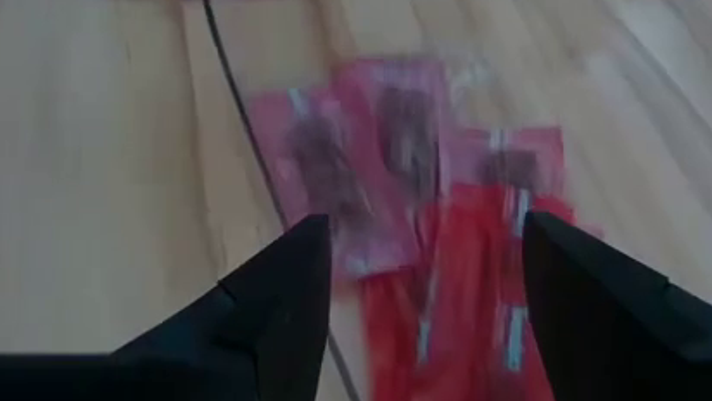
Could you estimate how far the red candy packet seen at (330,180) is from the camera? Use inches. 10.6
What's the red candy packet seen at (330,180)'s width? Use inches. 2.0
